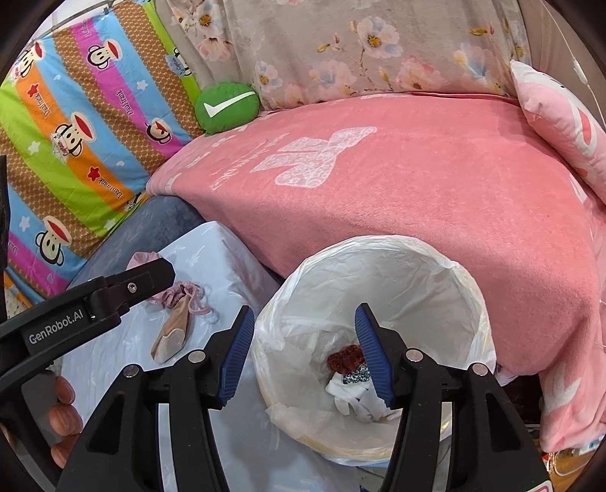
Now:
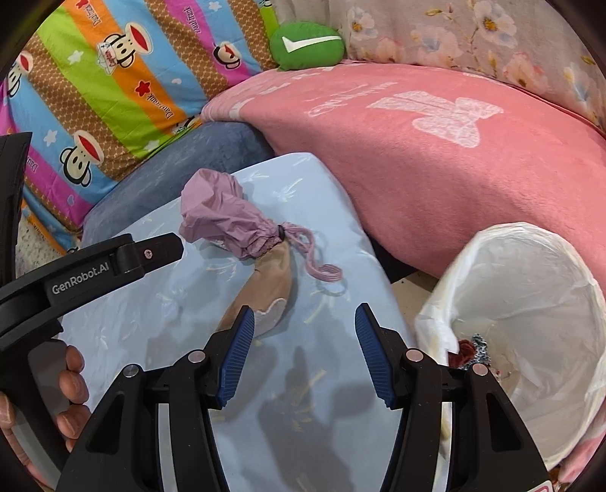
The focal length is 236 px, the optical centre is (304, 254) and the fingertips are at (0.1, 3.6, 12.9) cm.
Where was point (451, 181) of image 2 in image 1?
[303, 220]
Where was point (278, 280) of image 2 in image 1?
[176, 318]
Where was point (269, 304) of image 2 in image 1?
[170, 333]
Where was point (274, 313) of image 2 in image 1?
[175, 338]
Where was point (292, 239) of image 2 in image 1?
[187, 293]
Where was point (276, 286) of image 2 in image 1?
[174, 322]
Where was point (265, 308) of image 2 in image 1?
[168, 335]
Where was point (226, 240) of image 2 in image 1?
[155, 299]
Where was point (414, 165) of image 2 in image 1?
[278, 215]
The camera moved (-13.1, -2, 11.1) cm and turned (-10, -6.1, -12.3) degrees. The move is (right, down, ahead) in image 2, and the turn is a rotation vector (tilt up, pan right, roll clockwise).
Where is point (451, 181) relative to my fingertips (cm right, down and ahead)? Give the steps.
In image 1: (303, 220)
Lens distortion: too large to triangulate
Estimated depth ≈ 24.4 cm
Right of the camera ≈ 18.6 cm
Down from the camera ≈ -9.2 cm
Offset = (right, down, depth) − fingertips = (18.6, -9.2, 24.4) − (0.1, 3.6, 12.9) = (18.5, -12.8, 11.5) cm
Between the fingers? no
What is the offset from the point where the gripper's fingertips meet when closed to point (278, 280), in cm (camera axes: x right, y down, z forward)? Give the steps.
In image 1: (176, 318)
Lens distortion: too large to triangulate
Estimated depth ≈ 19.3 cm
Right of the camera = (x − centre x) × depth / focal length = (278 − 304) × 19.3 / 236 = -2.1 cm
Down from the camera = (y − centre y) × depth / focal length = (280 − 254) × 19.3 / 236 = 2.1 cm
Offset = (right, down, depth) − fingertips = (-2.1, 2.1, 19.3) − (0.1, 3.6, 12.9) = (-2.2, -1.5, 6.4) cm
Between the fingers? no
